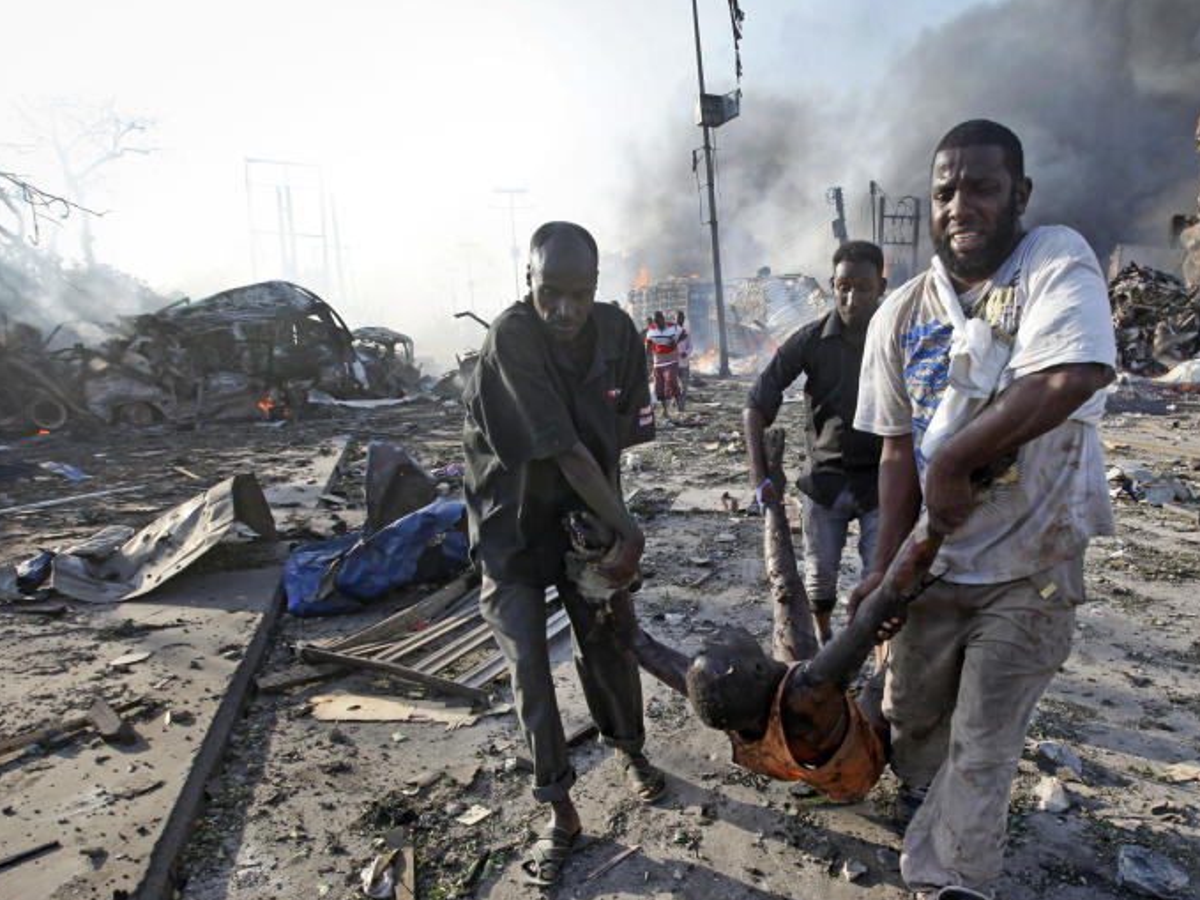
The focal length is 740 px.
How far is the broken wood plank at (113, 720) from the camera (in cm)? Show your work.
Edges: (92, 700), (132, 744)
Physical span ≈ 23.7 cm
Apparent span = √((132 - 92)² + (744 - 700)²) = 59 px
Distance from the camera = focal length · physical span / apparent span = 740 · 23.7 / 59 = 297.3 cm
